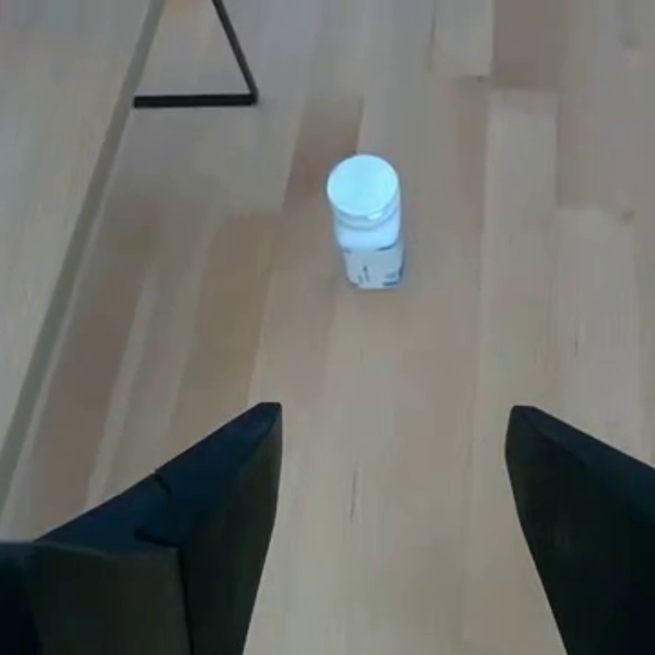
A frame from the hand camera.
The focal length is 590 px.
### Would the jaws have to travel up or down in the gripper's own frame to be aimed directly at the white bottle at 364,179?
up

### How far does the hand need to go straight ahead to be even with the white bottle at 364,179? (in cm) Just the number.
23.4

